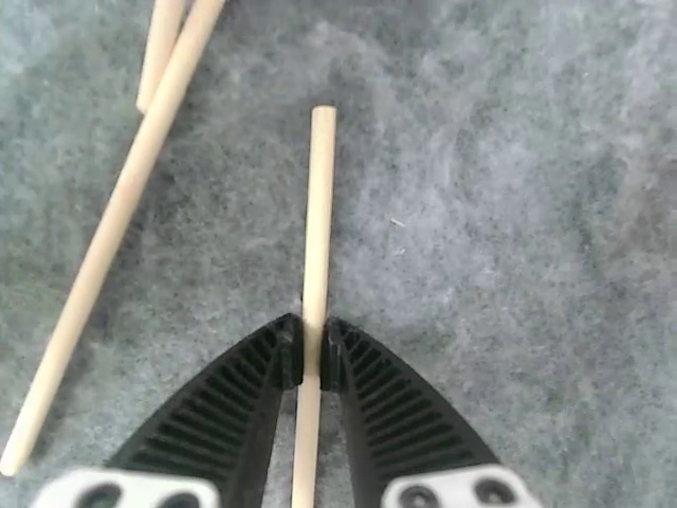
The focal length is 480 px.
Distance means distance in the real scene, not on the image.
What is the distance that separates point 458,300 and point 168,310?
85 millimetres

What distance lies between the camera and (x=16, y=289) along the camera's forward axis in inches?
5.26

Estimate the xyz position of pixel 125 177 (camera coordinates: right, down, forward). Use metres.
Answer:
(-0.055, -0.019, 0.127)

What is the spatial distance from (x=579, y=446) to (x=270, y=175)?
0.125 meters

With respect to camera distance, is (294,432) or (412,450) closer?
(412,450)

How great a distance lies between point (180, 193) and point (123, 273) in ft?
0.092

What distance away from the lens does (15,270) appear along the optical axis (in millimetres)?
133

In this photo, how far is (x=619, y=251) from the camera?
14.2cm

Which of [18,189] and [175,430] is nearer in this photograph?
[175,430]

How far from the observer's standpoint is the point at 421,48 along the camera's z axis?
135 mm

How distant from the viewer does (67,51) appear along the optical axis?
128 millimetres

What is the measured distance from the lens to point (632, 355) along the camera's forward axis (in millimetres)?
146

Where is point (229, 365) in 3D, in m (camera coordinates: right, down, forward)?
(-0.023, 0.026, 0.107)

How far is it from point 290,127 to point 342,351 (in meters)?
0.064

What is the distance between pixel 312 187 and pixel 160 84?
0.158 feet

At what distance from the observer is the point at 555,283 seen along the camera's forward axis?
0.143 m

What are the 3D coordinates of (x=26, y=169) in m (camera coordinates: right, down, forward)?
(-0.083, -0.022, 0.131)

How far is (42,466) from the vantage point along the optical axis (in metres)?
0.140

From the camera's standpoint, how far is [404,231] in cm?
14.0

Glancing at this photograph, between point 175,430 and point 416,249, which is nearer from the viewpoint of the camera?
point 175,430

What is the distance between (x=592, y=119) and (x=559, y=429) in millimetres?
93
